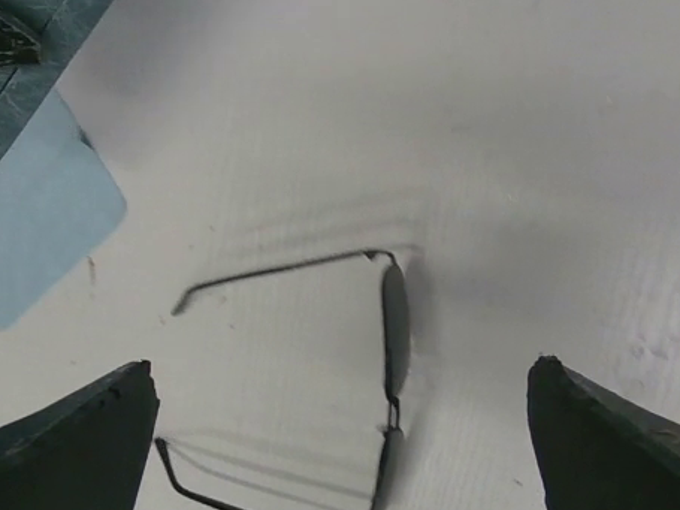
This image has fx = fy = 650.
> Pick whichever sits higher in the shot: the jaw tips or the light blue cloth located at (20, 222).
the light blue cloth located at (20, 222)
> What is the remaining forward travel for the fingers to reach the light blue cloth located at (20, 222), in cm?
21.0
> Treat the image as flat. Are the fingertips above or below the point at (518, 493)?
above
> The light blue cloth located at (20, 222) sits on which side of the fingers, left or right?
left
